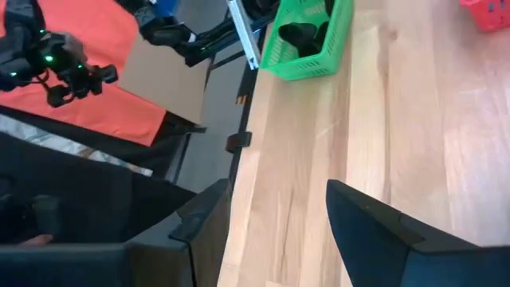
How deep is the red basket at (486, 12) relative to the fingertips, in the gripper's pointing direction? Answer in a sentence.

Ignoring sideways offset, the red basket at (486, 12) is ahead of the fingertips along the approach axis by 16.1 centimetres.

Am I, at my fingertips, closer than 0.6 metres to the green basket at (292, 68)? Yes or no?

Yes

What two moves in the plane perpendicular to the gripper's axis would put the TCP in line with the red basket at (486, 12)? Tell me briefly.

You'd move 19.5 centimetres right and 8.7 centimetres up.

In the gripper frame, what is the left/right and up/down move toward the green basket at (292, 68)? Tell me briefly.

Shift 4.3 centimetres right and 3.0 centimetres up.

